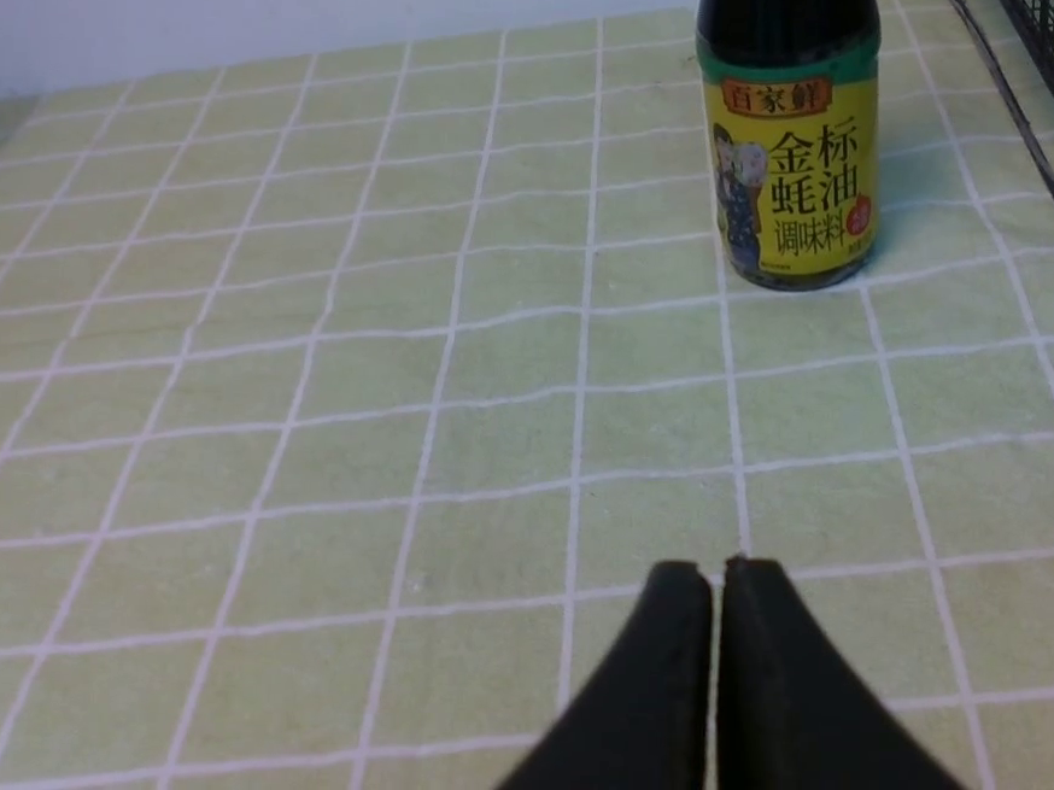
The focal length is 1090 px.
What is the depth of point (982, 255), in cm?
37.3
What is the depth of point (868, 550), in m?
0.289
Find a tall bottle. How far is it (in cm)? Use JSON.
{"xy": [785, 10], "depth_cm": 30.8}
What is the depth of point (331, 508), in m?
0.321
